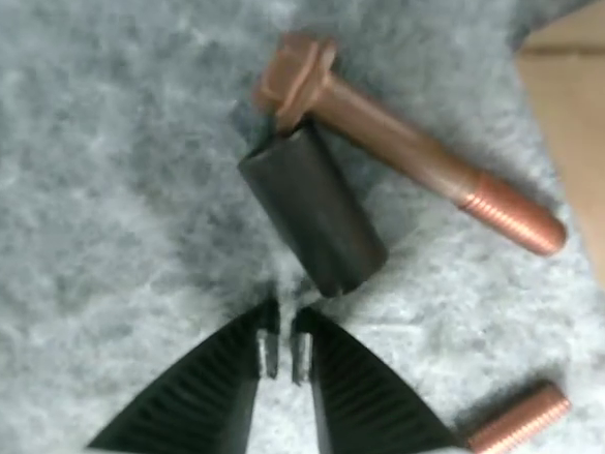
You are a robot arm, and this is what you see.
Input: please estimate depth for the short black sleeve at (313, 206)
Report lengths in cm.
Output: 8.8 cm
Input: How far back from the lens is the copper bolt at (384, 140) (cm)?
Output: 8.4 cm
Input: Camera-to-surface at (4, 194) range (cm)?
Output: 9.3 cm
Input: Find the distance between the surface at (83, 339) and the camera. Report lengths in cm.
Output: 10.8 cm
